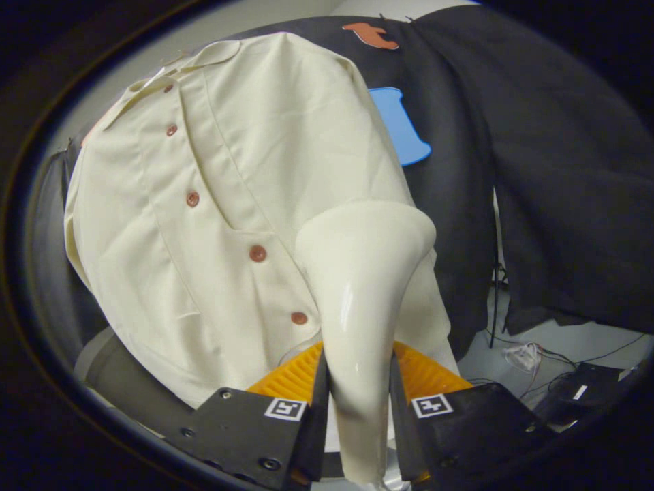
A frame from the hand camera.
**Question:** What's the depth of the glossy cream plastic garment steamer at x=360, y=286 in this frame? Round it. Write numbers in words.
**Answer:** eleven centimetres

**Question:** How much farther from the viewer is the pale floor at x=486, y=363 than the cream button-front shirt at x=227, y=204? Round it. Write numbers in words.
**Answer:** seventy-two centimetres

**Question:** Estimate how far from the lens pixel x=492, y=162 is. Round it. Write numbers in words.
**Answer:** sixty-one centimetres

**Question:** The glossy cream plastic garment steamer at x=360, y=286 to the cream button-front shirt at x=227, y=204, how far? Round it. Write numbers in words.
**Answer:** fourteen centimetres

